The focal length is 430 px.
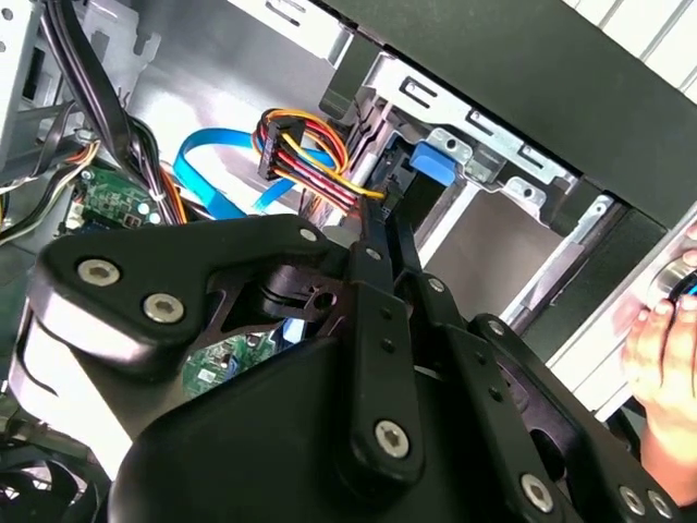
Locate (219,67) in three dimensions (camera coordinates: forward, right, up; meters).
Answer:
(0.285, -0.085, 0.127)

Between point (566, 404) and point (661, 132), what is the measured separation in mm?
97

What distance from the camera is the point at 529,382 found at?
10.8 centimetres

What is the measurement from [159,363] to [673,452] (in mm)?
542

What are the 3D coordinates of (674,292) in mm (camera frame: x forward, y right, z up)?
(347, 267, -28)

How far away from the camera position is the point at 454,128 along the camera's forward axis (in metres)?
0.15

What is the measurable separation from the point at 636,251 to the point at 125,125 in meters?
0.22

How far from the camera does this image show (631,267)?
158mm

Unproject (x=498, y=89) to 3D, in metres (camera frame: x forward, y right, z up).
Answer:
(0.132, 0.047, 0.052)

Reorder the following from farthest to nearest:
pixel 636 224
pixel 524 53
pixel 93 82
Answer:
pixel 93 82, pixel 636 224, pixel 524 53

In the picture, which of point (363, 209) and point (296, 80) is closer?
point (363, 209)

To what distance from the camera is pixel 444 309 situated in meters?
0.12

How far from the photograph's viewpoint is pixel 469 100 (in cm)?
13.7

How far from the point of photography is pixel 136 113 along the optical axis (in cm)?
29.7

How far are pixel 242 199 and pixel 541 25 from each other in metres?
0.23

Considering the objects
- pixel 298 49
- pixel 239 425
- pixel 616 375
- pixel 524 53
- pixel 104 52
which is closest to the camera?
pixel 239 425

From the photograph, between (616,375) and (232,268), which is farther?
(616,375)

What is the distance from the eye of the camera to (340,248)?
12.9 centimetres

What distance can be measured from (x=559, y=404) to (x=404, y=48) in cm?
10.6

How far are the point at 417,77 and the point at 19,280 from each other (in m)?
0.33

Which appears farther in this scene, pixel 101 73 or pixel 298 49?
pixel 298 49

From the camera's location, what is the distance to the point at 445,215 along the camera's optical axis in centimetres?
16.9

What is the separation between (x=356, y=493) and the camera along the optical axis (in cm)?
6.3
